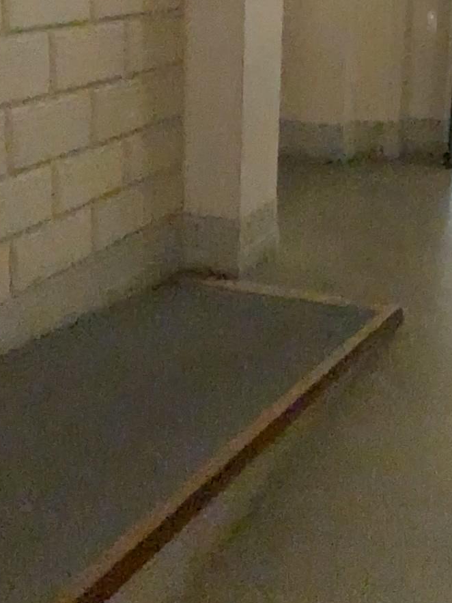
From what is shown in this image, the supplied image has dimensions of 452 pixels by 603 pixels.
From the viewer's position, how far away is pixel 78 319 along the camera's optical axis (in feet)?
16.1

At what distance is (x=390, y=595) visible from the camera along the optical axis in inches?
129

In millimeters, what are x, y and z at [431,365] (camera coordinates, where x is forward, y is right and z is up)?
(4826, 902, -277)

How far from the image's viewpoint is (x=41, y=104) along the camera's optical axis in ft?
14.8

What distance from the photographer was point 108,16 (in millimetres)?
4887

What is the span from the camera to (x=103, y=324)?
4875 millimetres

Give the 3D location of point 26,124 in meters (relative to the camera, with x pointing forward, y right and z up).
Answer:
(4.42, -0.81, 0.72)

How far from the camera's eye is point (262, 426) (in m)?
3.92

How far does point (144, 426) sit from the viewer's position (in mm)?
3811

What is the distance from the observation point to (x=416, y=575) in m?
3.37

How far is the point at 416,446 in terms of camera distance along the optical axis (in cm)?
413
